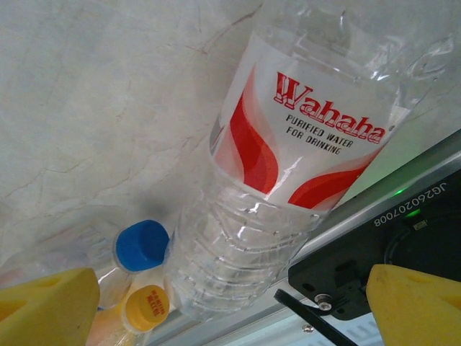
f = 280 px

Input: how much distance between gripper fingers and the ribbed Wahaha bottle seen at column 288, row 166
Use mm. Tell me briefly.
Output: That's about 42 mm.
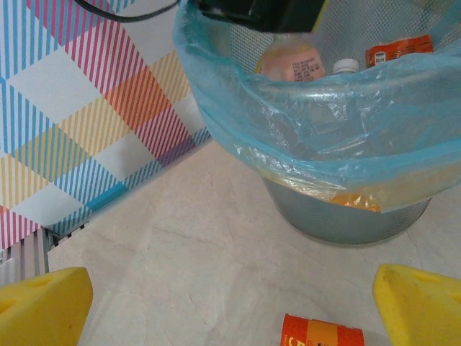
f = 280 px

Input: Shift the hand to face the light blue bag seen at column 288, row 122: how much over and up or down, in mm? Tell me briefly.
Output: 31 mm right and 31 mm up, roughly.
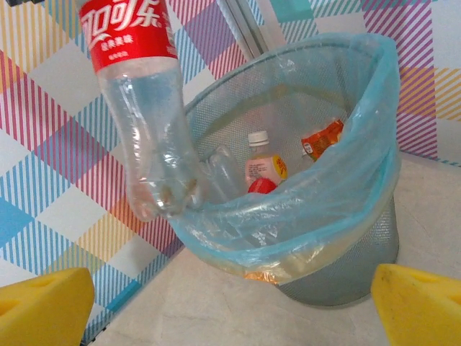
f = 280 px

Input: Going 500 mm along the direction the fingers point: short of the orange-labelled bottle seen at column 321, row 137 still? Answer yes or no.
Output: no
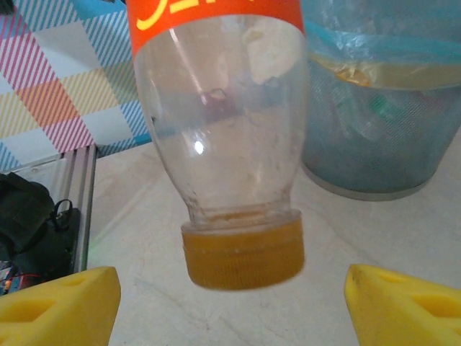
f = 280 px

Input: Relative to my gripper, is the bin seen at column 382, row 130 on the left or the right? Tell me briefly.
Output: Pretty sure it's right.
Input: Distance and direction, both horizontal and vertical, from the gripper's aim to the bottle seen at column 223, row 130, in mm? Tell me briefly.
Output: Correction is 2 mm left and 50 mm up.
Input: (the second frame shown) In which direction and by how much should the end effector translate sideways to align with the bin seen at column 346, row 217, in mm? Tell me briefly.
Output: For the bin seen at column 346, row 217: 116 mm right.
